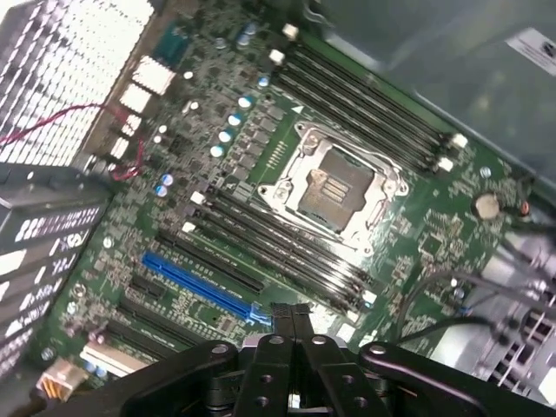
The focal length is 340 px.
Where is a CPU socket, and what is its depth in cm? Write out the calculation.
Location: (334, 190)
Endpoints: (287, 163), (384, 213)
Apparent span = √((384 - 287)² + (213 - 163)²) = 109 px
Actual span ≈ 8.4 cm
Depth = focal length · actual span / apparent span = 340 · 8.4 / 109 = 26.2 cm
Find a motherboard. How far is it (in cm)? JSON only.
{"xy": [296, 182], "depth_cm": 25.5}
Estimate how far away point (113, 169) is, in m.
0.248
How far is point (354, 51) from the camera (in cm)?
25.2
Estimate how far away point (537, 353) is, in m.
0.255
